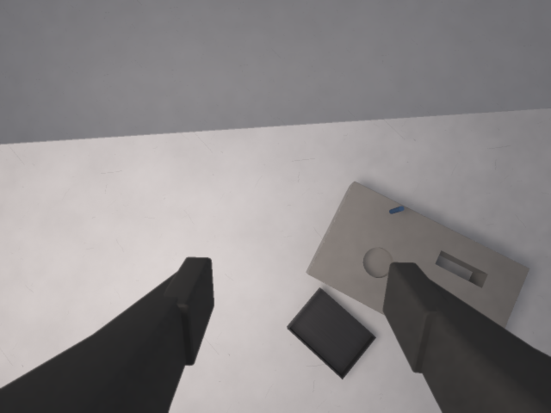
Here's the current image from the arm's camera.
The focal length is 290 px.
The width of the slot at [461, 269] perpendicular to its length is 16mm.
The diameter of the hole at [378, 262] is 32mm.
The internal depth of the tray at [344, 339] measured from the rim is 8mm.
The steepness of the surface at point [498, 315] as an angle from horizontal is 0 degrees.
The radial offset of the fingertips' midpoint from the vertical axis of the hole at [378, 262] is 96mm.
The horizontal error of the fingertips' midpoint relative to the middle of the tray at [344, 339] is 93mm.
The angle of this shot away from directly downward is 8 degrees.
